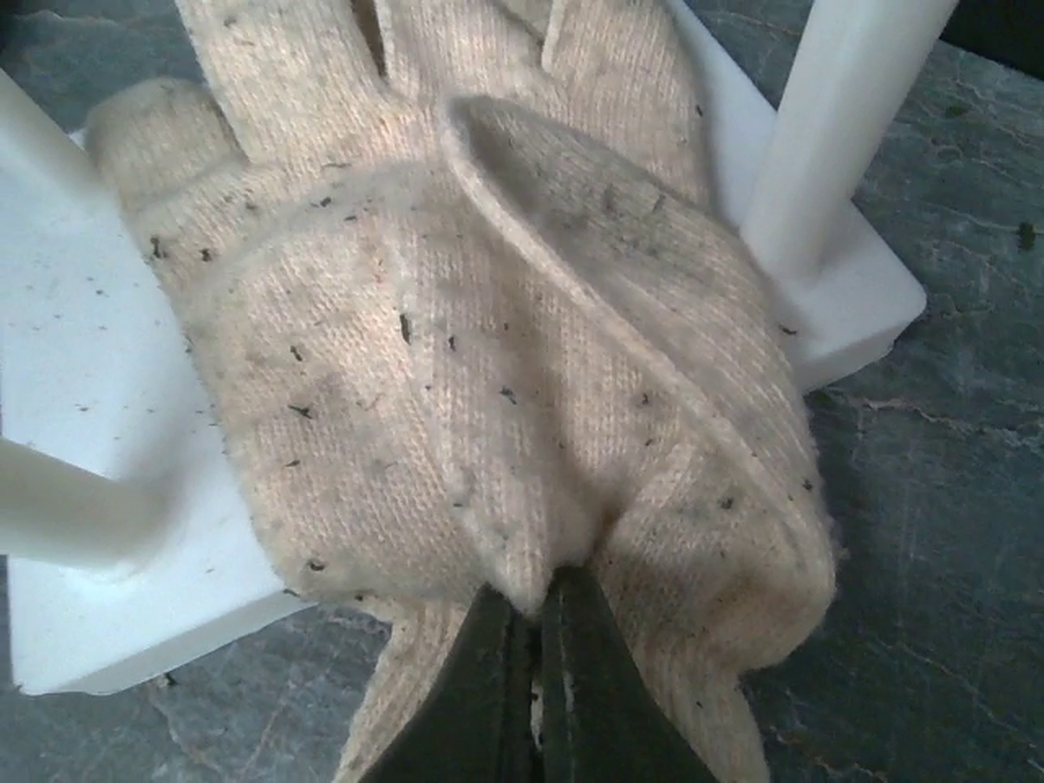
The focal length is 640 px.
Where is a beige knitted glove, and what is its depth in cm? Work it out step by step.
Position in the image: (501, 354)
Edge pixels: (237, 467), (759, 294)
Size in the image = √((759 - 237)² + (467 - 294)²) = 550 px
Physical size ≈ 8.5 cm
Depth = focal length · physical size / size in the image = 640 · 8.5 / 550 = 9.9 cm
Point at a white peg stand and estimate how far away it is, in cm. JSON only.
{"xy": [103, 392], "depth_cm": 11.3}
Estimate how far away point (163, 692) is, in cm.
10.5
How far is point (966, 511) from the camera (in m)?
0.103
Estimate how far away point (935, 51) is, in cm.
14.1
